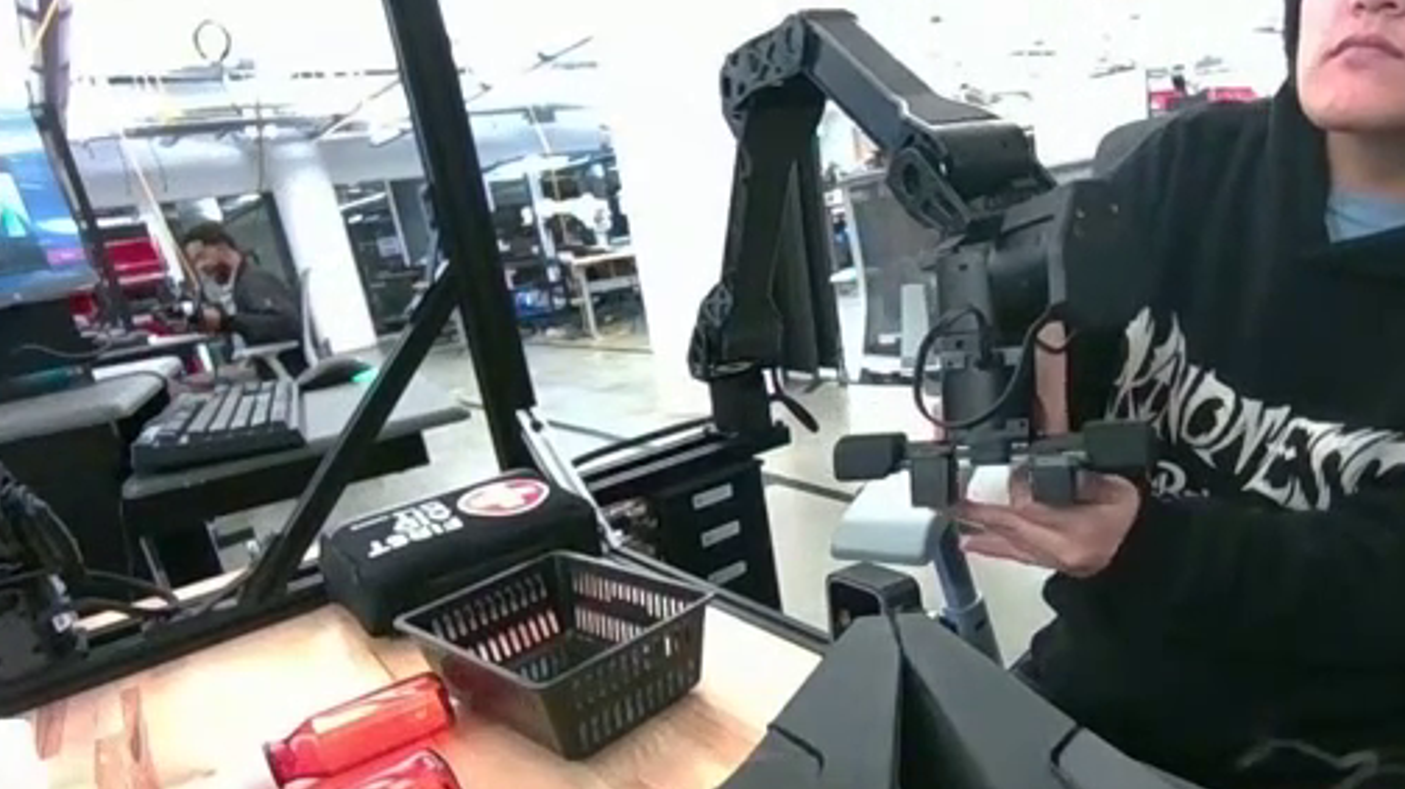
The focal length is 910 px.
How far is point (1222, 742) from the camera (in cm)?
53.7
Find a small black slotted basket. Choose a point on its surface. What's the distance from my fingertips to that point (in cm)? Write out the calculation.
Where the fingertips would meet: pixel (897, 648), depth ≈ 11.0 cm
Small black slotted basket: pixel (561, 645), depth ≈ 57.7 cm
Ahead = object depth - fingertip depth = 57.7 - 11.0 = 46.7 cm
Right of the fingertips ≈ -17.1 cm
Down from the fingertips ≈ 8.0 cm
Straight-line distance = √(ahead² + right² + down²) = √(46.7² + (-17.1)² + 8.0²) = 50.4 cm
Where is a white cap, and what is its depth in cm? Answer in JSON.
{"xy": [243, 770], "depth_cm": 48.0}
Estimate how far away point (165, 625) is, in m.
0.650
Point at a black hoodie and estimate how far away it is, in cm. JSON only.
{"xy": [1398, 386], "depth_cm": 49.1}
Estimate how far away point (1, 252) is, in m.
1.169
